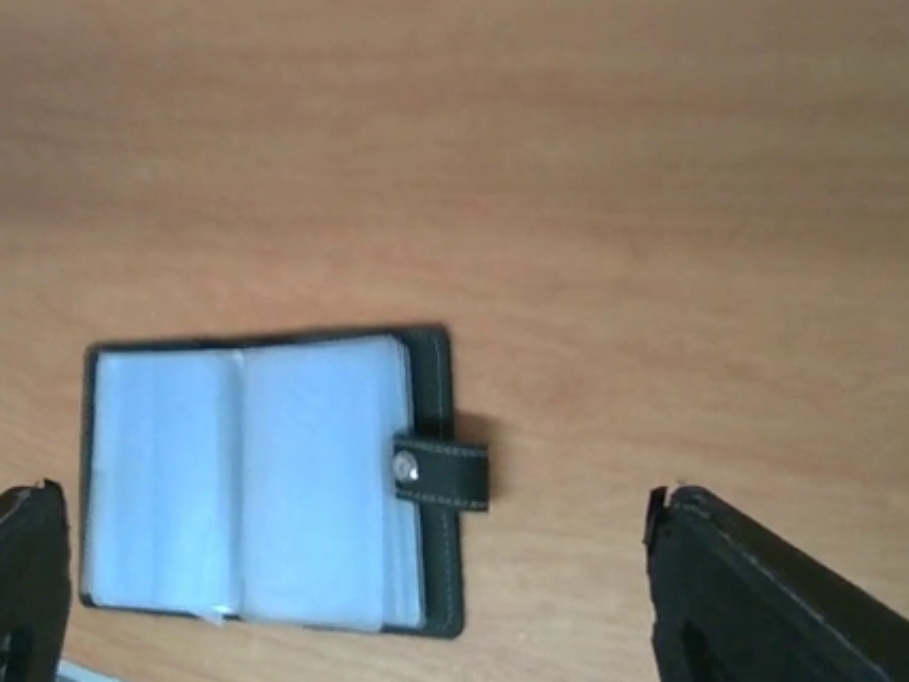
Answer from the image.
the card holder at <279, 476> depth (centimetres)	30
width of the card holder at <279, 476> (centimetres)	10
